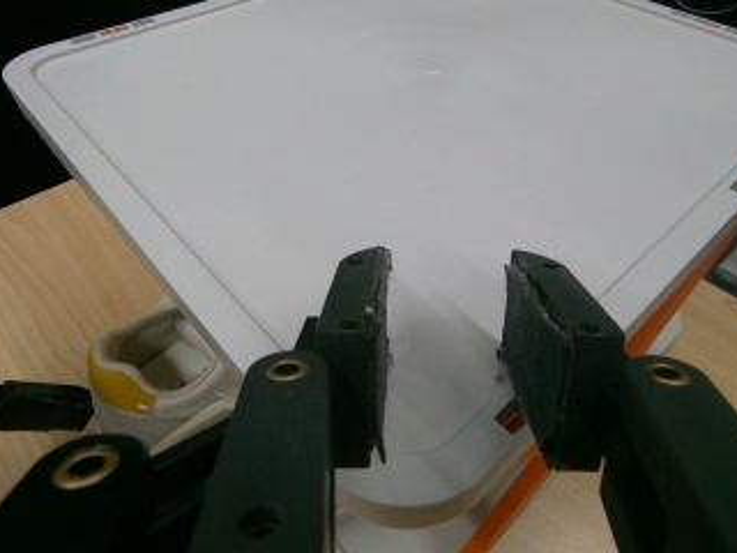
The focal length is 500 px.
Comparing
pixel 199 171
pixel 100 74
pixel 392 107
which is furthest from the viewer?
pixel 100 74

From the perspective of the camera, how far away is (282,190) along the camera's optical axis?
5.85 inches

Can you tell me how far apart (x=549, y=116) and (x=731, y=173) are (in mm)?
60

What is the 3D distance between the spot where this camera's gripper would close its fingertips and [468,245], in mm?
26

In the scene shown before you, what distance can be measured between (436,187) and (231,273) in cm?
6.3

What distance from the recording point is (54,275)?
0.369 metres

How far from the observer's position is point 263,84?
0.194 m

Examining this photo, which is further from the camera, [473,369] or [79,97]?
[79,97]

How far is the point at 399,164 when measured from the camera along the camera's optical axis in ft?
0.512

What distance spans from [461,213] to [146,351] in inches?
6.87

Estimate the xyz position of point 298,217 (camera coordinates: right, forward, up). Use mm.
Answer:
(-19, 140, 16)

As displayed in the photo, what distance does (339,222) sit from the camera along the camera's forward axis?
0.138m

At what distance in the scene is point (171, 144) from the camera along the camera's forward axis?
0.167 m

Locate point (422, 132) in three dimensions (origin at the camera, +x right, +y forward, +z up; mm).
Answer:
(18, 168, 49)

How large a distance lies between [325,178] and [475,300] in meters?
0.063

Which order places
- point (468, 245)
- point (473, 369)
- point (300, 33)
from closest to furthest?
point (473, 369)
point (468, 245)
point (300, 33)

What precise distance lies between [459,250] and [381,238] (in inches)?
0.83

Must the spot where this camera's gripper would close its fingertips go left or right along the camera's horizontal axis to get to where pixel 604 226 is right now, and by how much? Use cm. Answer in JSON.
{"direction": "right", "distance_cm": 4.8}

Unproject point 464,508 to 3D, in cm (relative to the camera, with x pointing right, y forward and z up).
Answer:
(1.8, 9.0, -4.2)

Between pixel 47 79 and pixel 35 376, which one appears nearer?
pixel 47 79

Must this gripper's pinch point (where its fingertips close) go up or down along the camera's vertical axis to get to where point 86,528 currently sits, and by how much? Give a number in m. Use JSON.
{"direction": "down", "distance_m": 0.017}

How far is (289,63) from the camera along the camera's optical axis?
0.673 feet

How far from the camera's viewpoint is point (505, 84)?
189mm

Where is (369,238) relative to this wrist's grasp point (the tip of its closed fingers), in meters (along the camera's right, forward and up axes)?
(-0.017, 0.023, 0.017)

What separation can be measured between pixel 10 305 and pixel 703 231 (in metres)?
0.400

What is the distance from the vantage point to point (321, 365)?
2.66 inches

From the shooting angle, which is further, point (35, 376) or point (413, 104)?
point (35, 376)
